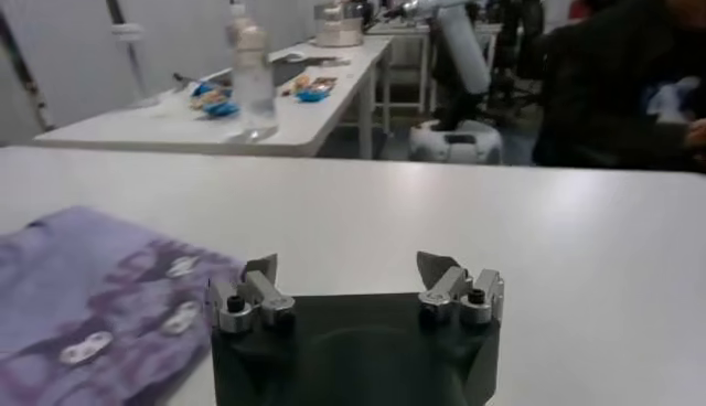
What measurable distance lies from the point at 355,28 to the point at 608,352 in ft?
7.08

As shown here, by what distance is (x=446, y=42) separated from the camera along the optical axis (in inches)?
79.39

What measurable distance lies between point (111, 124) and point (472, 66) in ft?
5.92

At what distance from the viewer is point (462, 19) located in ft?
6.30

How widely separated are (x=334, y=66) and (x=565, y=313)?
1346 mm

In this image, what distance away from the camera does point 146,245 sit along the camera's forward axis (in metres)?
0.39

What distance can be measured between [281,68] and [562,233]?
1.26 m

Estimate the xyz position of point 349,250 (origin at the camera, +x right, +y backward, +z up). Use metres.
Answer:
(-0.008, -0.378, -0.045)

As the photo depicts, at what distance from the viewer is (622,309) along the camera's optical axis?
0.30 m

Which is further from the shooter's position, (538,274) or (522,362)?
(538,274)

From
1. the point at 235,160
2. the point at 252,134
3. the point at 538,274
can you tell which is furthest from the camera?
the point at 252,134

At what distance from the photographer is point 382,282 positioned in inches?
13.18

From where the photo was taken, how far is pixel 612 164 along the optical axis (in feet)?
2.87

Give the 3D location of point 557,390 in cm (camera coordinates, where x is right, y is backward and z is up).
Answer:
(13.3, -24.0, -12.1)

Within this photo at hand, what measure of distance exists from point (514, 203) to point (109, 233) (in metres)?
0.48

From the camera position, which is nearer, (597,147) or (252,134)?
(252,134)

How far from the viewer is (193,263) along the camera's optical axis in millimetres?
366

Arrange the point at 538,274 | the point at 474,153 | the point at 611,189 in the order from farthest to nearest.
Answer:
the point at 474,153
the point at 611,189
the point at 538,274

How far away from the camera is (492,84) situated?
344.5 cm

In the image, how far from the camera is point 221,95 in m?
0.96

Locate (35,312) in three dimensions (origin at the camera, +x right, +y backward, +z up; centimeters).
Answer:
(-27.2, -30.8, -8.9)

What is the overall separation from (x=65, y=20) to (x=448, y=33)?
180.1cm
